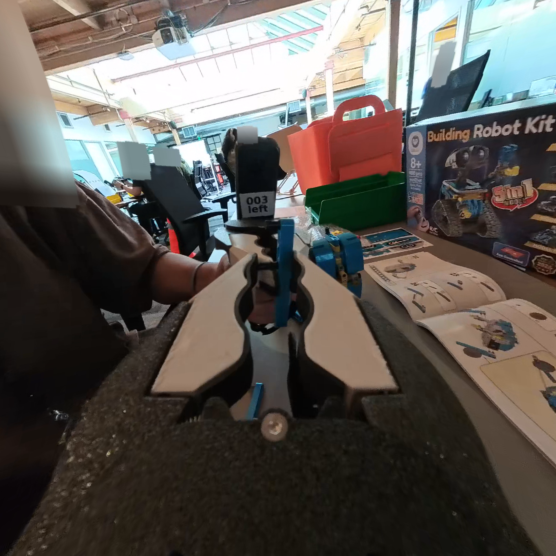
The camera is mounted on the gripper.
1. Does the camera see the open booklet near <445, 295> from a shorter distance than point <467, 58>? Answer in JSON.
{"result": true}
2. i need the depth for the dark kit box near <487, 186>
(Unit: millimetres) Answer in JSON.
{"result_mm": 376}
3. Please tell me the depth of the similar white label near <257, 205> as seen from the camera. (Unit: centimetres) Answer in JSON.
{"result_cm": 26.7}
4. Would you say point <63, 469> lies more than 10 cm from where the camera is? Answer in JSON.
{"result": false}
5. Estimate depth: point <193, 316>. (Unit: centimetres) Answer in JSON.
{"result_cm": 8.7}
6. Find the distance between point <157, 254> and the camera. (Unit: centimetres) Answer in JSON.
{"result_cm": 44.7}
